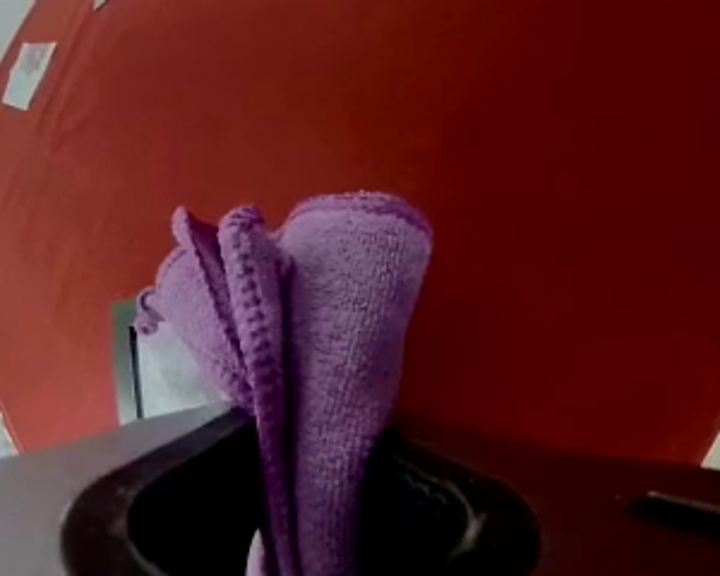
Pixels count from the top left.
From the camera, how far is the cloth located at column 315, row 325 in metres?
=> Roughly 0.086 m
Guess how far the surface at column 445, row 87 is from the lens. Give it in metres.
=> Roughly 0.139 m
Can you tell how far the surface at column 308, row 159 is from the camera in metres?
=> Roughly 0.155 m
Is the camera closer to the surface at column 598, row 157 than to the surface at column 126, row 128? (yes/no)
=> Yes
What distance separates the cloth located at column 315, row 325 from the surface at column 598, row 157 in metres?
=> Roughly 0.119 m
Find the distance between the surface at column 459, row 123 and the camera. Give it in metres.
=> Roughly 0.137 m
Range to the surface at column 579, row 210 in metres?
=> Roughly 0.123 m
